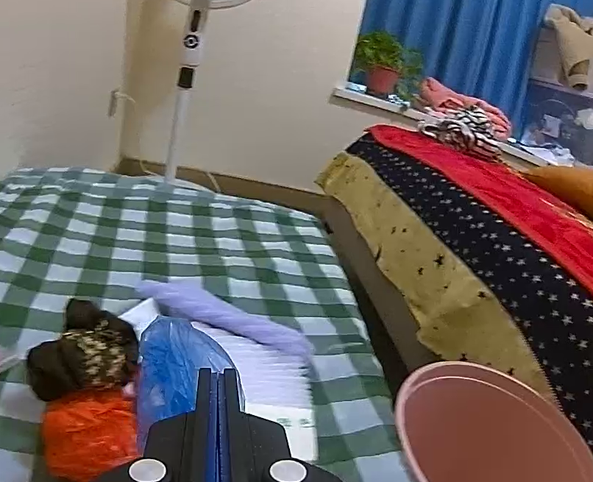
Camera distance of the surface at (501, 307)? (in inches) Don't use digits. twenty-two inches
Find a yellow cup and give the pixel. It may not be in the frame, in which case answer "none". none
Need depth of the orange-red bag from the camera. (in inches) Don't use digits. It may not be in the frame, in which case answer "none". eight inches
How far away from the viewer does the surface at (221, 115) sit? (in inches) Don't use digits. sixty-three inches
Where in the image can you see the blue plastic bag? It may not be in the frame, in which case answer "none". (170, 369)
